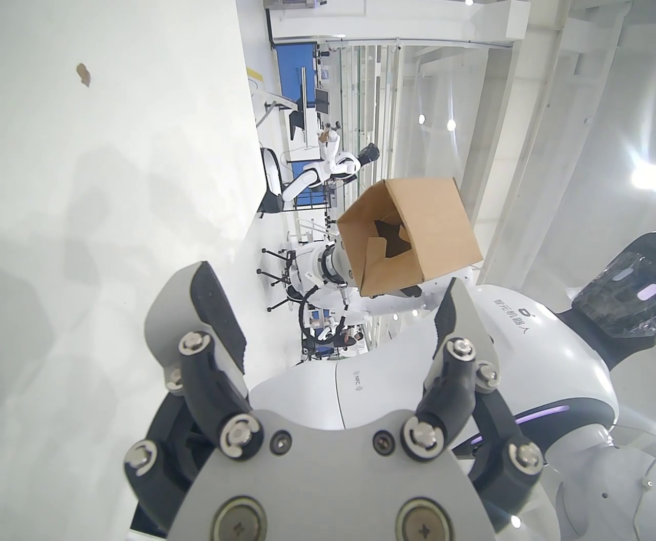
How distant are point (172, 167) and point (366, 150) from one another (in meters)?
2.810

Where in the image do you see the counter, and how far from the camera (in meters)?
[128,152], 0.180 meters

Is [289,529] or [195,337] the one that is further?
[195,337]

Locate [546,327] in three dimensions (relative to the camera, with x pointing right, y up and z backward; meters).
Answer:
(0.331, -0.090, -0.368)

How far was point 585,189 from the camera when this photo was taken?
3401 mm

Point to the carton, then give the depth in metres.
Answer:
(434, 225), 0.187 metres

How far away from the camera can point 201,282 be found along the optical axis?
0.287 feet

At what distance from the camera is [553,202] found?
12.736 ft

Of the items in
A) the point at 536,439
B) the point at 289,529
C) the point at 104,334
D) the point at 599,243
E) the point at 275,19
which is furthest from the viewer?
the point at 275,19

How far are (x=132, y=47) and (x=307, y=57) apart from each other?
5.385 meters

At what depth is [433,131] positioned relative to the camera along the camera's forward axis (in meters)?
5.616

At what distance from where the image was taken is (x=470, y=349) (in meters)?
0.082

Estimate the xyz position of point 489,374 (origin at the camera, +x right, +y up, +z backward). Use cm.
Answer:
(5.2, -3.5, -8.1)

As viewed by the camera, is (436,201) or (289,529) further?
(436,201)

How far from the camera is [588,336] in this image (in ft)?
1.329

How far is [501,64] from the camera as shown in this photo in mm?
3816

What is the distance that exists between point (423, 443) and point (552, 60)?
221.79 inches

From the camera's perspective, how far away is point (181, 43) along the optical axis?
0.265 meters

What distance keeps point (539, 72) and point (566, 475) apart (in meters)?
5.481

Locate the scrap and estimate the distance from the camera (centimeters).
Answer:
(82, 74), 13.8 centimeters
